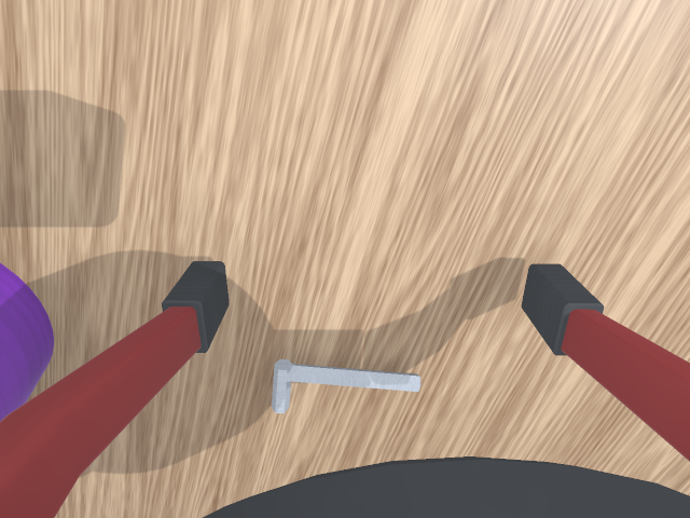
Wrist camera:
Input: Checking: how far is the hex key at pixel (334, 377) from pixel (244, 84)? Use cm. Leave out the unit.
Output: 10
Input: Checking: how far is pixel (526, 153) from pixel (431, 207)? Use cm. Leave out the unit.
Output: 3
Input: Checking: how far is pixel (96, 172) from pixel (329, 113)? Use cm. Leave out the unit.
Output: 7
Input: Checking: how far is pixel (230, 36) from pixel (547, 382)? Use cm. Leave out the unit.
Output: 16
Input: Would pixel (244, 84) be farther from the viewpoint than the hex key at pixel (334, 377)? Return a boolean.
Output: false
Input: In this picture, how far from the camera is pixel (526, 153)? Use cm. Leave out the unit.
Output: 13
